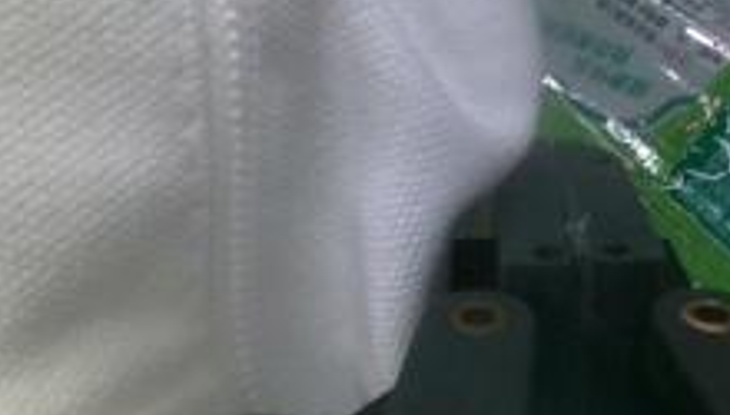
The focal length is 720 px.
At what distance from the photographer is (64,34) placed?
66mm

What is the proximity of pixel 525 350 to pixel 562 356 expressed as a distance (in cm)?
1.4

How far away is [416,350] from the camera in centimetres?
6.5

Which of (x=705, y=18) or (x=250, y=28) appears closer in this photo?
(x=250, y=28)

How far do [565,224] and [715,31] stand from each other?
2.20 inches

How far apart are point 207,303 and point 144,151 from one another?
17 millimetres

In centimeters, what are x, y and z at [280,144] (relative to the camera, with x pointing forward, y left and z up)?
(7.2, 0.8, 0.6)

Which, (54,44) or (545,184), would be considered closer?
(54,44)

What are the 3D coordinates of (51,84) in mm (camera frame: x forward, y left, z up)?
(65, 26, 11)

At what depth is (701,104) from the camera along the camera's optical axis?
10.9 centimetres

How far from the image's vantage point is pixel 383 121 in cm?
7.5

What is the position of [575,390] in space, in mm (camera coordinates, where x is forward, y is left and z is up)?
(77, -23, -20)

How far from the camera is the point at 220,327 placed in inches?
3.00

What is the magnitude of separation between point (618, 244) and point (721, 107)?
4.6 cm

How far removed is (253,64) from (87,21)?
14 millimetres

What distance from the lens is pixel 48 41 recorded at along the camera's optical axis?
6.9cm

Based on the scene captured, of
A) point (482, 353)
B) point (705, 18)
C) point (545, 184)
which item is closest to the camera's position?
point (482, 353)

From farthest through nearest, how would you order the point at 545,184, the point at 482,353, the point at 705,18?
the point at 705,18 > the point at 545,184 > the point at 482,353

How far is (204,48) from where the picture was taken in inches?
2.60

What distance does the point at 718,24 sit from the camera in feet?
0.366

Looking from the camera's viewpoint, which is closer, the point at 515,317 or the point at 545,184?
the point at 515,317

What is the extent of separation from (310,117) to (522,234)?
0.027m

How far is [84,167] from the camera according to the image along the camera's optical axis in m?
0.066
